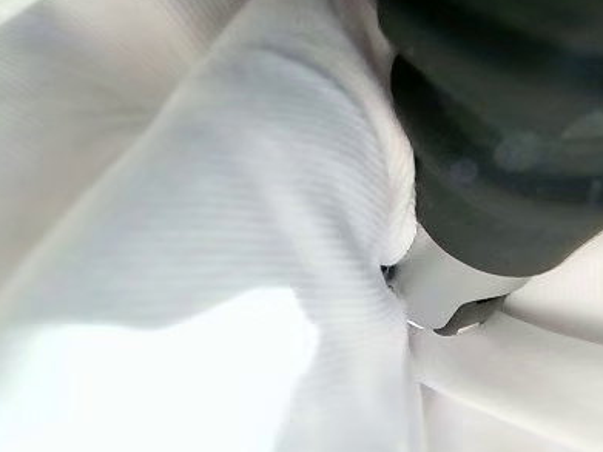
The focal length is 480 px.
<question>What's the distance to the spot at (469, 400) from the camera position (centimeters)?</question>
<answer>Somewhere near 9.4 centimeters.</answer>
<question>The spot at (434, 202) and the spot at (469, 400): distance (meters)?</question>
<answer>Just about 0.049 meters.</answer>
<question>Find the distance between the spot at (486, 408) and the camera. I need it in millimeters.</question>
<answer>94 millimeters.</answer>
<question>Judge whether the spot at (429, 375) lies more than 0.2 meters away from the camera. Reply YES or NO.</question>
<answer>NO</answer>
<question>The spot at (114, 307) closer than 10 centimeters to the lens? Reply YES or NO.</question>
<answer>YES</answer>
